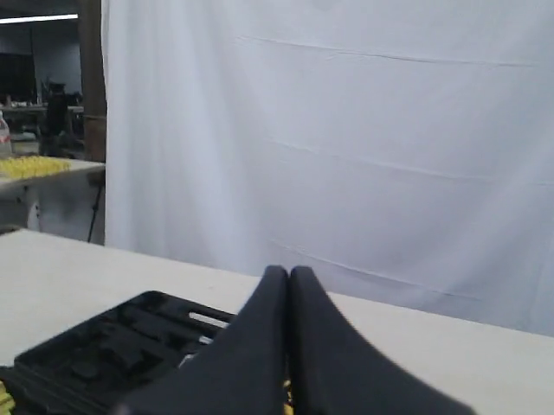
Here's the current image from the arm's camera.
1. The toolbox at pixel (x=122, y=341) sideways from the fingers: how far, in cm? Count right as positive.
-17.5
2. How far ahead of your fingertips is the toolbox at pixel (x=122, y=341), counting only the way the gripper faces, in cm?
30.5
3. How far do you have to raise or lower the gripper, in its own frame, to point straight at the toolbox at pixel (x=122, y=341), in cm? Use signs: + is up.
-26.4
